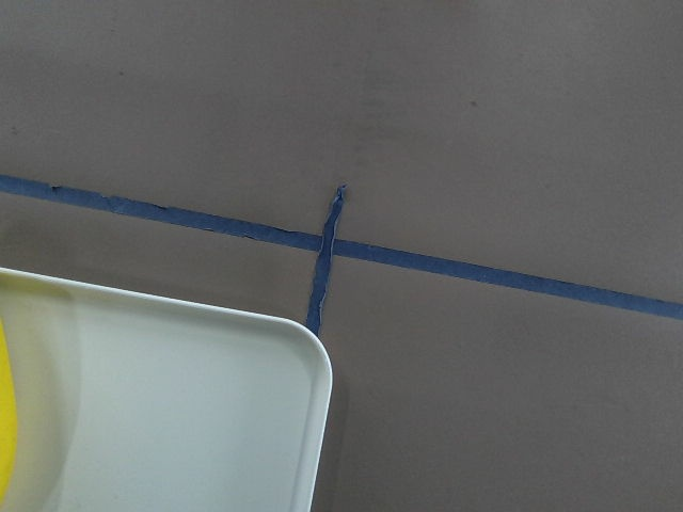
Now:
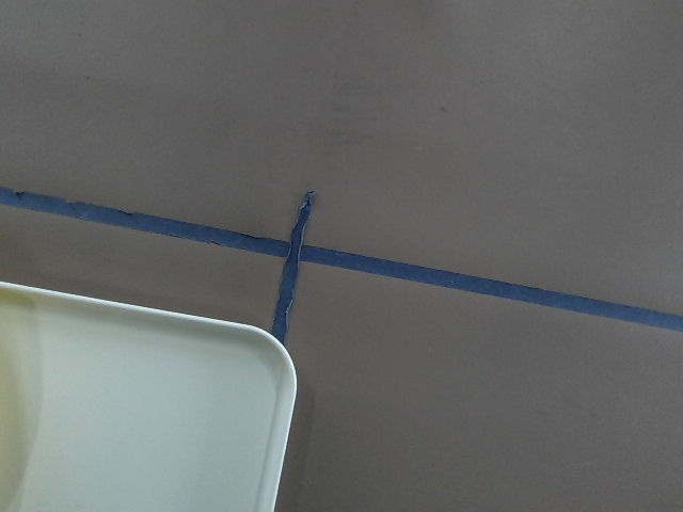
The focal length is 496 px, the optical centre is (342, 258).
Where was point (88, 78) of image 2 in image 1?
[122, 73]
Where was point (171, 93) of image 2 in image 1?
[204, 88]
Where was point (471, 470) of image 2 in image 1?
[504, 464]
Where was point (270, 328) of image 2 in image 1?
[305, 321]
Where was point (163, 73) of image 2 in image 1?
[196, 68]
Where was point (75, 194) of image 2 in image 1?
[110, 188]
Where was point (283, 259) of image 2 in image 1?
[316, 253]
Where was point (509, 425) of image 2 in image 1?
[542, 419]
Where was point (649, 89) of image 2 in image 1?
[679, 83]
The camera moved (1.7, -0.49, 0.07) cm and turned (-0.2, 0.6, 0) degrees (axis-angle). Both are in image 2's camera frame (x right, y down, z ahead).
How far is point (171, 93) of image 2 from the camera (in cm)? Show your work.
In image 1: (204, 88)
Lens distortion: small
Without the rotation = (204, 88) rotated by (0.2, -0.6, 0) degrees = (198, 86)
Parallax in x = 198 - 171 = 27 px
Pixels from centre = 198 - 342 = -144 px
Depth = (focal length * move right - pixels from centre * move ahead) / parallax = (496 * 1.7 - (-144) * 0.07) / 27 = (843.2 - (-10.08)) / 27 = 853.28 / 27 = 31.6 cm
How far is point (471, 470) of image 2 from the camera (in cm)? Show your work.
In image 1: (504, 464)
Lens distortion: small
Without the rotation = (504, 464) rotated by (0.2, -0.6, 0) degrees = (498, 461)
Parallax in x = 498 - 471 = 27 px
Pixels from centre = 498 - 342 = 156 px
Depth = (focal length * move right - pixels from centre * move ahead) / parallax = (496 * 1.7 - 156 * 0.07) / 27 = (843.2 - 10.92) / 27 = 832.28 / 27 = 30.8 cm
